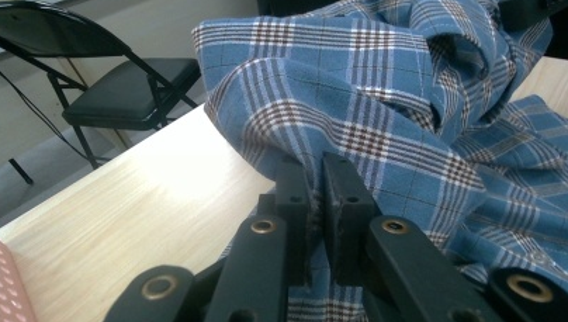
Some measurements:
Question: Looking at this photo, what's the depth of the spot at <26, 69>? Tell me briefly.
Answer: The distance between the lens and the spot at <26, 69> is 110.9 cm.

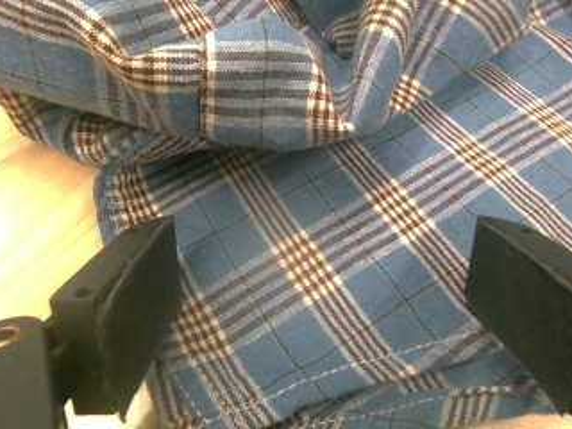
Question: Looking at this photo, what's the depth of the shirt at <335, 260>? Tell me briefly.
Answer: The distance between the lens and the shirt at <335, 260> is 10.6 cm.

